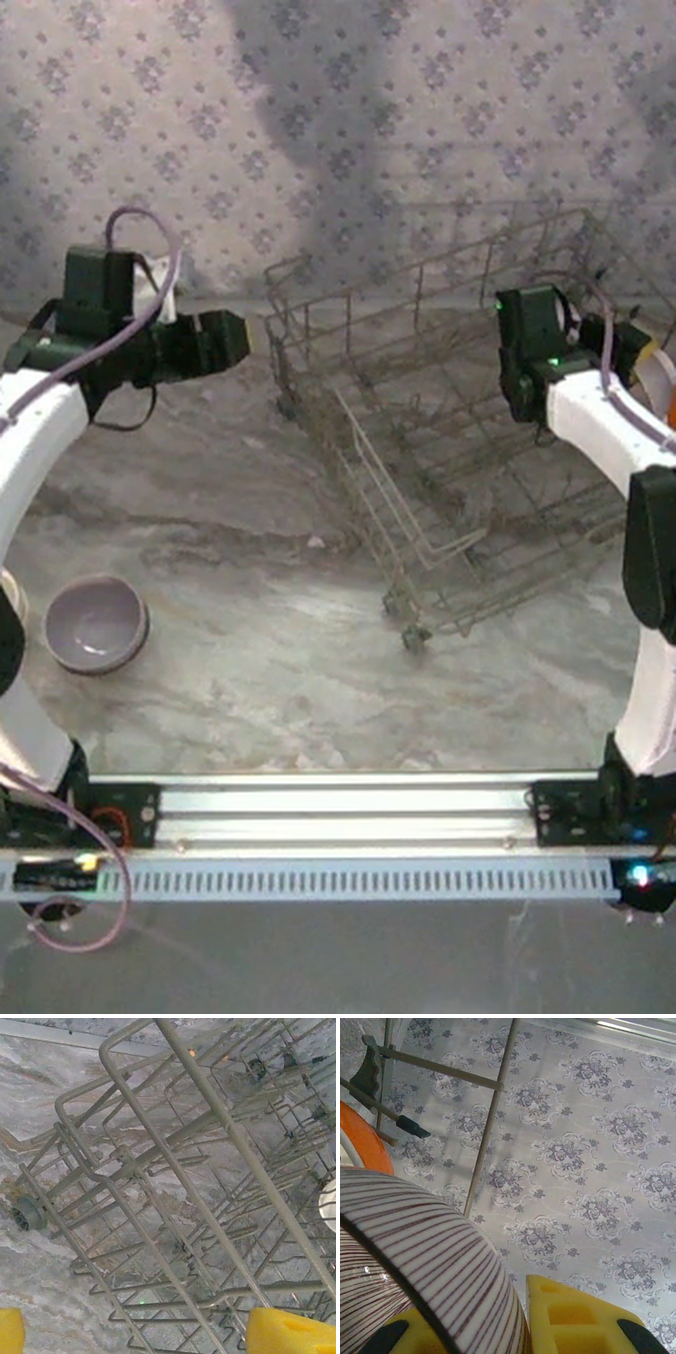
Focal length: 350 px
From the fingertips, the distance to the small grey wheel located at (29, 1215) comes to 226mm.
